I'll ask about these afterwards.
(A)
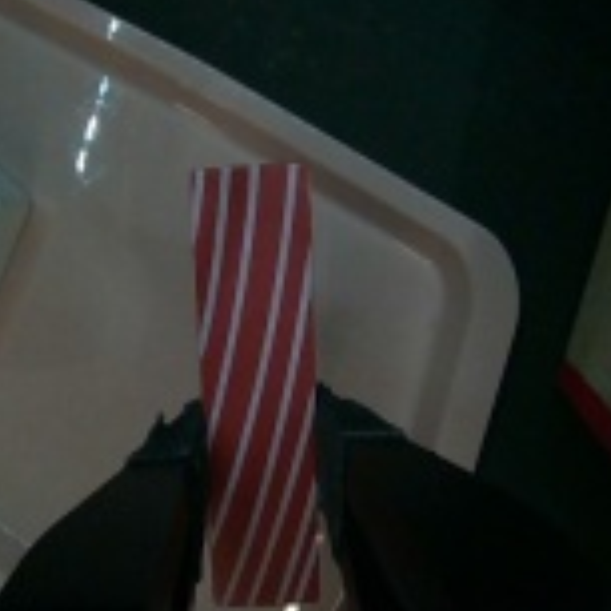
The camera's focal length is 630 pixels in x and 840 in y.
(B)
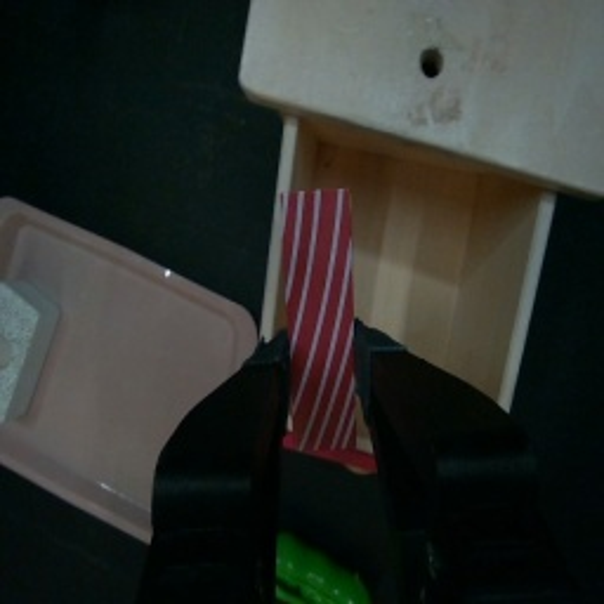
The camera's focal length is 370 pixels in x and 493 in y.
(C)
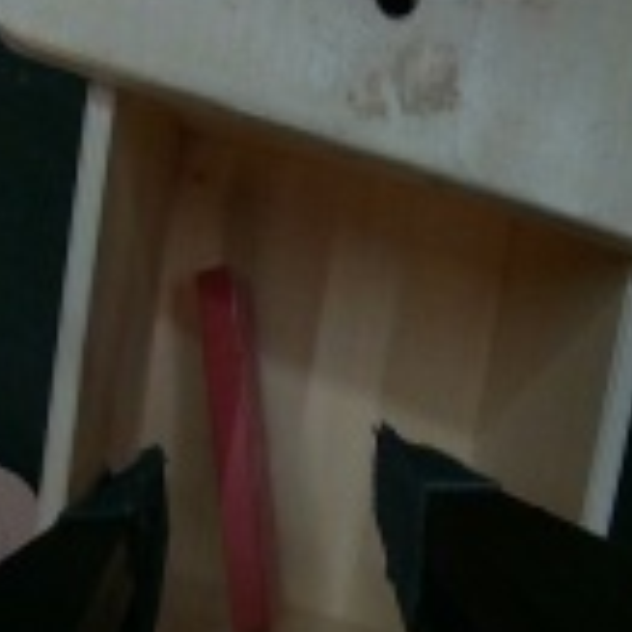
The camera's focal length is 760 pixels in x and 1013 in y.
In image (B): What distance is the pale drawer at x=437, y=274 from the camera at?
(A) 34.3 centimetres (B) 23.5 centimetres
B
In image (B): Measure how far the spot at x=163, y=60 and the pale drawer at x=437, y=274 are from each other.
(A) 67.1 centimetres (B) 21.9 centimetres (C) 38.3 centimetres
B
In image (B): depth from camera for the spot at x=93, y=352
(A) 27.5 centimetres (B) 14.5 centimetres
A
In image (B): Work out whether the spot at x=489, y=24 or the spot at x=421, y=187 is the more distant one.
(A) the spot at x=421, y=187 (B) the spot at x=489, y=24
A
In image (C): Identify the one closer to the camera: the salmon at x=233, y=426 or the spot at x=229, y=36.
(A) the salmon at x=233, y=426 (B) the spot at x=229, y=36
B
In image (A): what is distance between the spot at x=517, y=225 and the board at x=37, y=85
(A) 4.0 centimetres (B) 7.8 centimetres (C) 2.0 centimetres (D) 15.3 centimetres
D
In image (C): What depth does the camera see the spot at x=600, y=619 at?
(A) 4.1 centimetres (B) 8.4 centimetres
B
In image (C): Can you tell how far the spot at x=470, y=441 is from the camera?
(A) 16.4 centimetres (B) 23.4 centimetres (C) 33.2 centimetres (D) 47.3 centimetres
B
